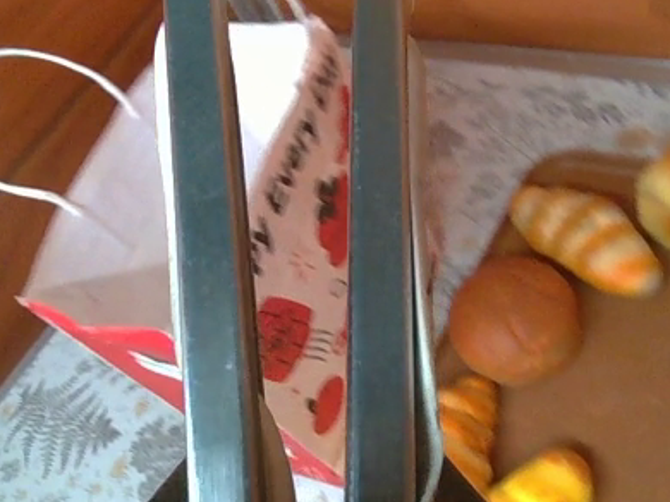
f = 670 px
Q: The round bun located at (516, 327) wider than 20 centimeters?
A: No.
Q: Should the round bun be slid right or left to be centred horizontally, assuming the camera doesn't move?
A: Left.
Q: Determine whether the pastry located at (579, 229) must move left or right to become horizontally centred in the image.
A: Left.
